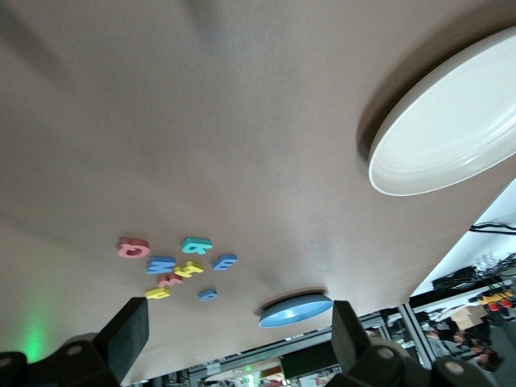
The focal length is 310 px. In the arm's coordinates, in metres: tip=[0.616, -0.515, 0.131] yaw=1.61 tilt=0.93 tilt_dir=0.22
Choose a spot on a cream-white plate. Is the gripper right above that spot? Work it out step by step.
Cream-white plate: at (450, 129)
Going straight down, the gripper lands at: (202, 129)
Gap right in the picture ~ 0.242 m
Gap up in the picture ~ -0.057 m
Picture right, in the arm's axes = (cos(yaw), sin(yaw)) = (cos(1.61), sin(1.61)) = (-0.039, 0.999)
Picture up, in the arm's axes = (-sin(yaw), cos(yaw)) = (-0.999, -0.039)
Move = gap right * picture right + gap up * picture up = 0.242 * (-0.039, 0.999) + (-0.057) * (-0.999, -0.039) = (0.048, 0.244) m
Target = tip + move = (0.616, -0.515) + (0.048, 0.244) = (0.664, -0.271) m
Distance to move = sqrt(0.048**2 + 0.244**2) = 0.249 m
Lined up (within 0.02 m)? 0.249 >= 0.02, so no
